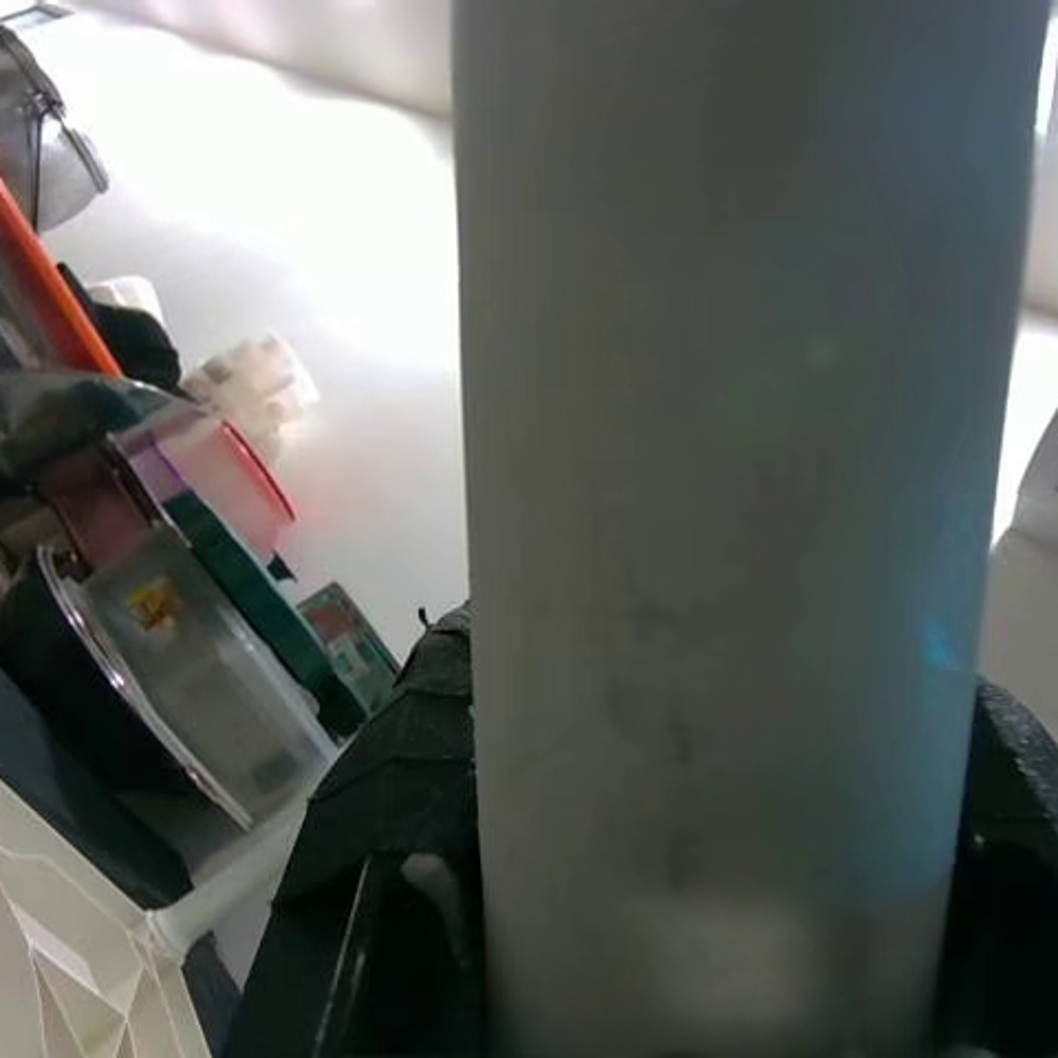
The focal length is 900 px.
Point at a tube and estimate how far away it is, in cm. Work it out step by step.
Pixel: (743, 221)
Edges: (470, 527), (988, 527)
Apparent span = 988 - 470 = 518 px
Physical span ≈ 3.4 cm
Distance from the camera = focal length × physical span / apparent span = 900 × 3.4 / 518 = 5.9 cm
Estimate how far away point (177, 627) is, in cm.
105.1
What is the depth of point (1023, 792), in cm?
6.6
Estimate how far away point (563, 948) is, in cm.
5.9
